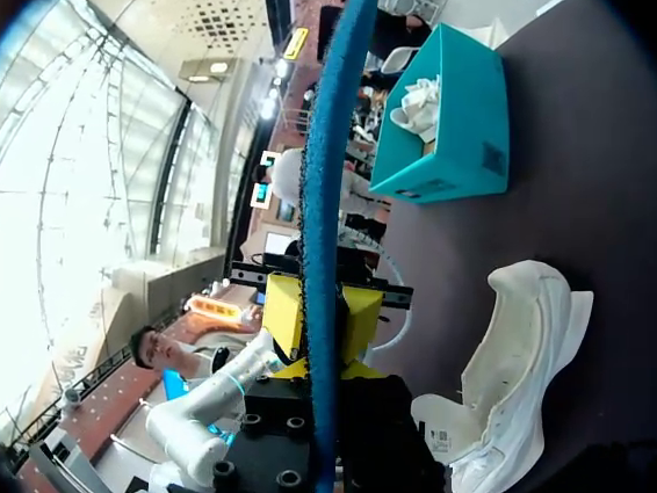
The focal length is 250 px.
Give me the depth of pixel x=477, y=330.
30.7 cm, roughly.
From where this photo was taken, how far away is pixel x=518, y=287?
About 15.0 cm.
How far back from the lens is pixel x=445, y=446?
It's about 14.7 cm away.
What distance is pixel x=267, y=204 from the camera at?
About 717.4 cm.
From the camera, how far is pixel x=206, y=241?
The camera is 680.3 cm from pixel x=206, y=241.
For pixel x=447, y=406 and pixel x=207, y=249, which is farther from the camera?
Pixel x=207, y=249, I'd say.
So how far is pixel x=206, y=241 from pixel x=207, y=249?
Somewhere around 25.5 cm.
